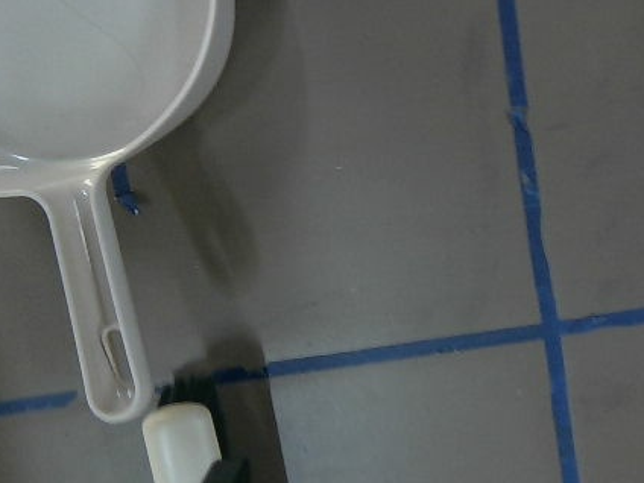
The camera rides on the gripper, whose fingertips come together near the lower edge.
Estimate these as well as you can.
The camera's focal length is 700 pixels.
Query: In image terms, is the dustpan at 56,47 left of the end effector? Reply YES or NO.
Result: YES
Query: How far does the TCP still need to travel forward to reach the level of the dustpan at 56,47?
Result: 29.0 cm
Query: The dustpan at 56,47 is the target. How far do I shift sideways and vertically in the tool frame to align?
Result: left: 23.2 cm / up: 13.7 cm
